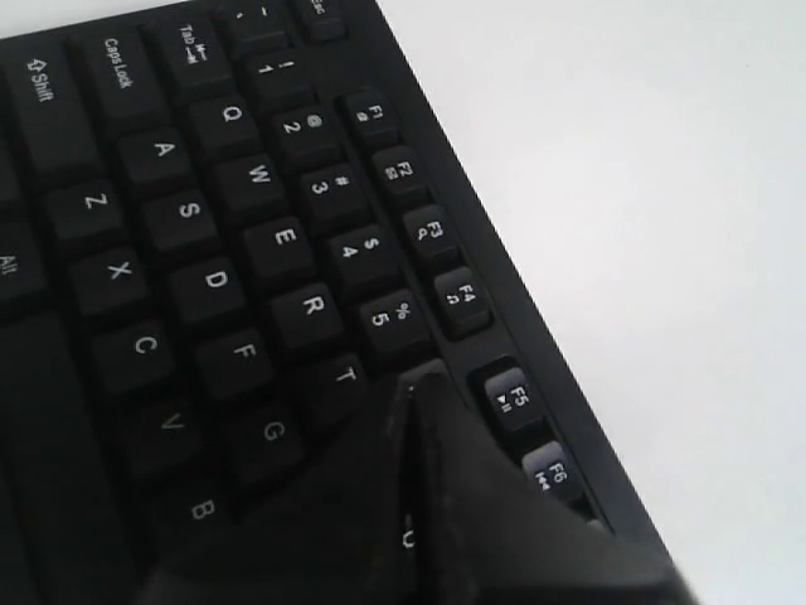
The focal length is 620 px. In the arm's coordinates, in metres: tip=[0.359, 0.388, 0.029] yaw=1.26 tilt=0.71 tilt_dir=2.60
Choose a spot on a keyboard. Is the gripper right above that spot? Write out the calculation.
Keyboard: pixel (247, 232)
Going straight down, the gripper lands at: (387, 457)
Gap right in the image ≈ -0.035 m
Gap up in the image ≈ 0.052 m
Image right, in the arm's axes = (cos(yaw), sin(yaw)) = (cos(1.26), sin(1.26)) = (0.306, 0.952)
Image up, in the arm's axes = (-sin(yaw), cos(yaw)) = (-0.952, 0.306)
Move = gap right × image right + gap up × image up = -0.035 × (0.306, 0.952) + 0.052 × (-0.952, 0.306) = (-0.060, -0.017) m
Target = tip + move = (0.359, 0.388) + (-0.060, -0.017) = (0.299, 0.371) m
Length of the move = √((-0.060)² + (-0.017)²) = 0.062 m
Lined up (within 0.02 m)? 0.062 ≥ 0.02, so no
